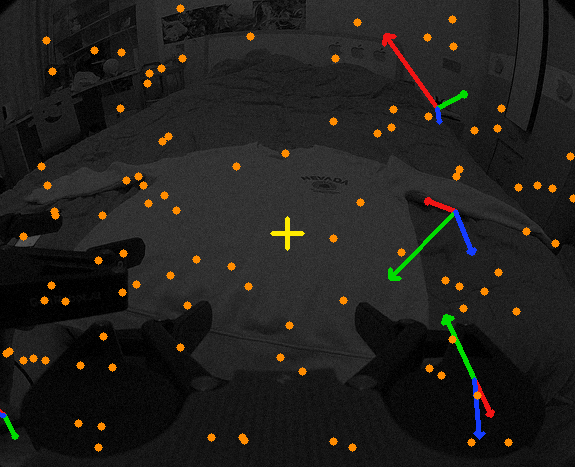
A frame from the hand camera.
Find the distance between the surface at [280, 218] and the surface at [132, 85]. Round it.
86 inches
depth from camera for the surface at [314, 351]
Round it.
9 inches
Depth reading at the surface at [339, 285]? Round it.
11 inches
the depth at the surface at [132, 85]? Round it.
66 inches
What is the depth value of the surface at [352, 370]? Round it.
9 inches
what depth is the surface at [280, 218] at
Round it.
15 inches
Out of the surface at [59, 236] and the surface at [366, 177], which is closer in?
the surface at [59, 236]
